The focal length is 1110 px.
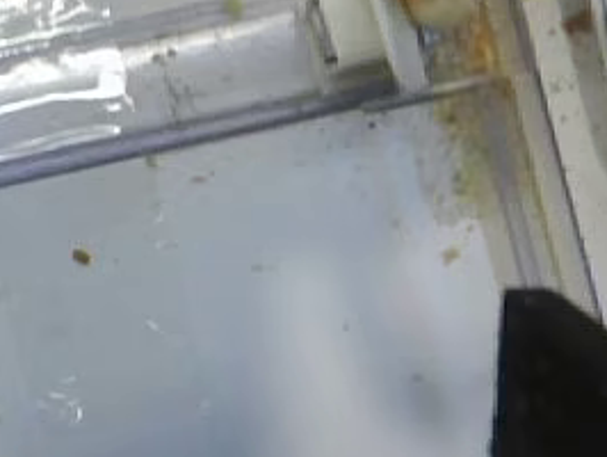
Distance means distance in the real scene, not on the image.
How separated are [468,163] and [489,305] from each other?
3.6cm

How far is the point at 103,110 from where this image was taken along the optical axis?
28.2 cm

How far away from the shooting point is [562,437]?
0.341ft

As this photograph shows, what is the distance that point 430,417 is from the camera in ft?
0.951

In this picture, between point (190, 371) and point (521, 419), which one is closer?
point (521, 419)

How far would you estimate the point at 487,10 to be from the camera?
0.936 ft

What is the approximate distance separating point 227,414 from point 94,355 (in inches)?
1.44

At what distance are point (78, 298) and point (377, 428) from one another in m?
0.082

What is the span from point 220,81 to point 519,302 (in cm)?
17.9

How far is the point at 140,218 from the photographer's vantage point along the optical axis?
0.284 metres

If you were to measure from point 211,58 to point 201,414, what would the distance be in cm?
9.0

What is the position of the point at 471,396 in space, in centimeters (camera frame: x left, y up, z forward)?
(-4.2, -4.1, 29.0)

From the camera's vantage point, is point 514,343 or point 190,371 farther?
point 190,371

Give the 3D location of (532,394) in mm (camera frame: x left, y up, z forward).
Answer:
(-21, -15, 110)

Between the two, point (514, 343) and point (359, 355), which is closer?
point (514, 343)

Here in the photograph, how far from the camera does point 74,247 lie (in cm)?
28.3

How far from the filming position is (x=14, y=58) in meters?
0.280

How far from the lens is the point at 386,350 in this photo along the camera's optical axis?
0.289 m

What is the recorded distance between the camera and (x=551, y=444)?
0.106 m

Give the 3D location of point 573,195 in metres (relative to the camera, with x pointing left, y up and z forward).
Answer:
(-0.068, 0.009, 0.290)

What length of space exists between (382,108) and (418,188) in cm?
2.2
